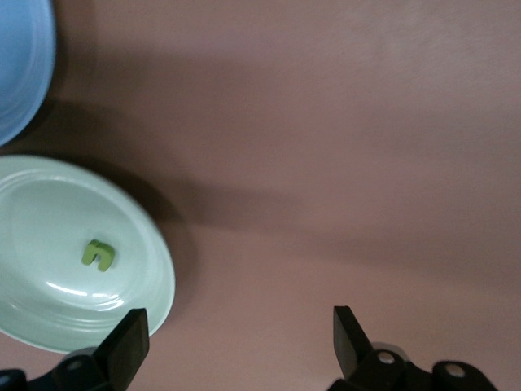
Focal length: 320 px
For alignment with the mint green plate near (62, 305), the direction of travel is left.
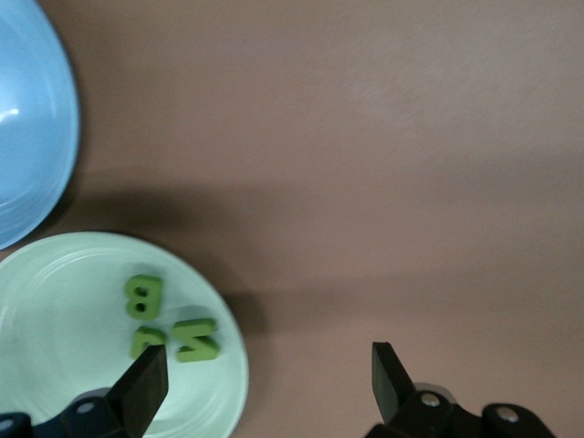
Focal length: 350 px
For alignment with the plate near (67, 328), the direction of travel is left.
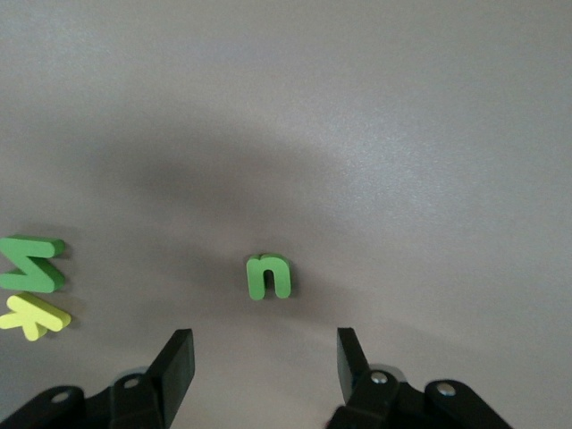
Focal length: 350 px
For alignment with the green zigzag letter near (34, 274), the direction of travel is left.
